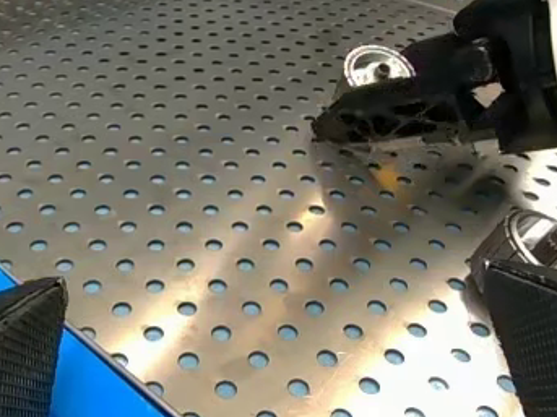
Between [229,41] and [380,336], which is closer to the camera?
[380,336]

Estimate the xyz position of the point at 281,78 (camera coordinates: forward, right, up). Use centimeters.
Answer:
(35.4, 0.1, 7.1)

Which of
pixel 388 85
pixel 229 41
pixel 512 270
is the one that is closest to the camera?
pixel 512 270

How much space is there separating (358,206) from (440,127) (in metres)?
0.049

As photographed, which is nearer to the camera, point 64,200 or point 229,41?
point 64,200

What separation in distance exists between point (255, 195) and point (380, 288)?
0.066 meters

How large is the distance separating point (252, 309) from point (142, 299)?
3.7 centimetres

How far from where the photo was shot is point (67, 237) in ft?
0.746

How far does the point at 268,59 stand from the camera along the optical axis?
0.372 m

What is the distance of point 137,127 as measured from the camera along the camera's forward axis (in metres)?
0.295

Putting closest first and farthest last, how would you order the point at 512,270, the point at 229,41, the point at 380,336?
the point at 512,270 → the point at 380,336 → the point at 229,41

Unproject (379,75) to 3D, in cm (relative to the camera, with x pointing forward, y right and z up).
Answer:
(30.7, 4.7, 6.3)

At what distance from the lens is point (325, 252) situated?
241 millimetres

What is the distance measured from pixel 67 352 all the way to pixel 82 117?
0.206 metres

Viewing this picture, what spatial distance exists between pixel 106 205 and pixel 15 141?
0.063 meters

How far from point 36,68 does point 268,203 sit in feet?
0.531

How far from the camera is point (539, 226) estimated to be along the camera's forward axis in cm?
22.2

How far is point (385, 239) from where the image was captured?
25.2cm

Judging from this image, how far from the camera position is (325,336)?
8.21 inches

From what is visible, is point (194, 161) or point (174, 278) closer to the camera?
point (174, 278)

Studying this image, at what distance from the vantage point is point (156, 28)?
39.3 cm

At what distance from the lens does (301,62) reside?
1.229 ft

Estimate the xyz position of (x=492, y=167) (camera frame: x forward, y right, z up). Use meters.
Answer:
(0.303, 0.097, 0.019)
